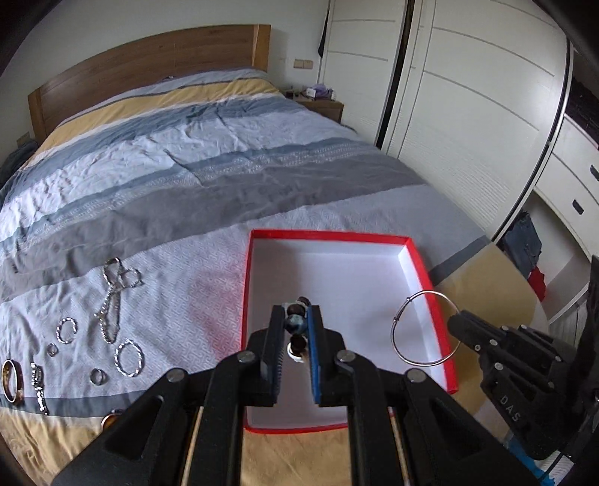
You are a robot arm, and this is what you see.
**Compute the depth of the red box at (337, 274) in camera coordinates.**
The red box at (337, 274) sits about 274 mm away.

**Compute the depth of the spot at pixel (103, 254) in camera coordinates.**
The spot at pixel (103, 254) sits about 252 mm away.

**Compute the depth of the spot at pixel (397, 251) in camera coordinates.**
The spot at pixel (397, 251) sits about 295 mm away.

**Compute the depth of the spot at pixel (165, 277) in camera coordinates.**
The spot at pixel (165, 277) sits about 245 mm away.

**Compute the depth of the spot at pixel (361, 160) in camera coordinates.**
The spot at pixel (361, 160) sits about 520 mm away.

